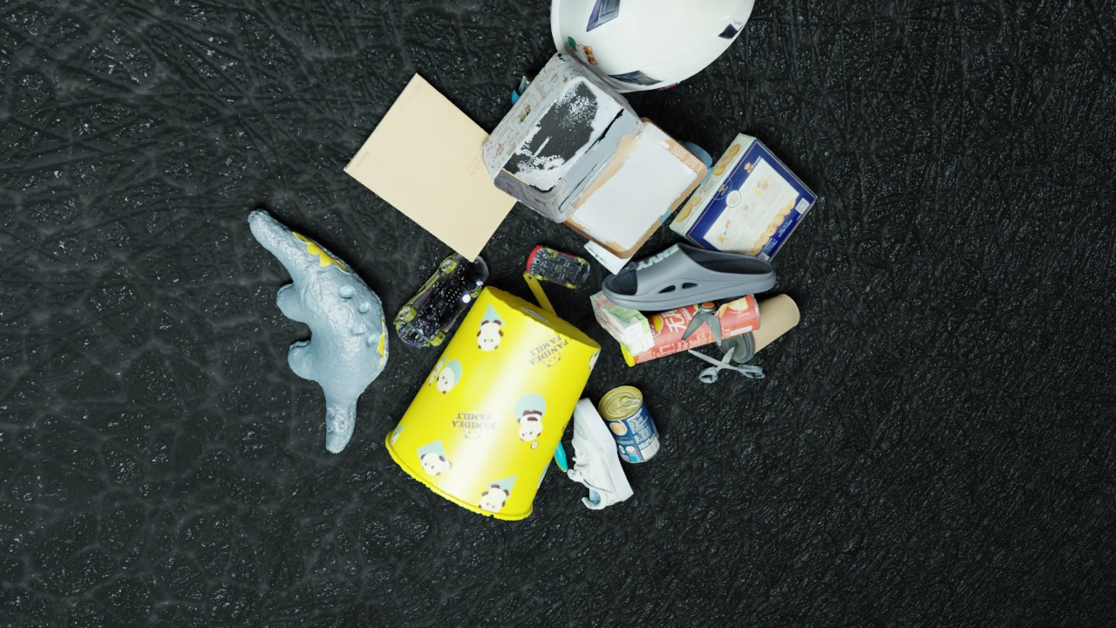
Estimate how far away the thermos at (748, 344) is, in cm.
134.6
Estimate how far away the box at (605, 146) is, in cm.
104.6
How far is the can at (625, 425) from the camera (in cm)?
132.8
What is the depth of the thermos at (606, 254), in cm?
117.1
